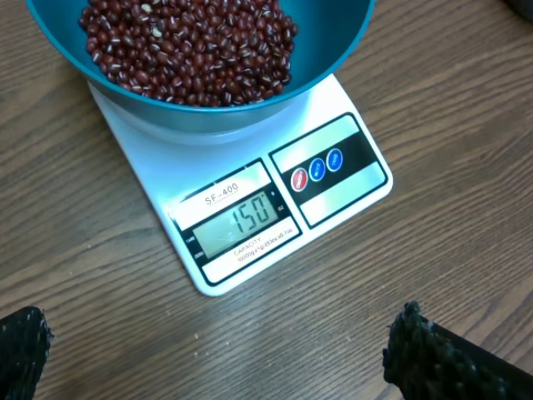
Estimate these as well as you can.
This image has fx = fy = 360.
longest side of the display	2in.
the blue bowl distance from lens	8in.
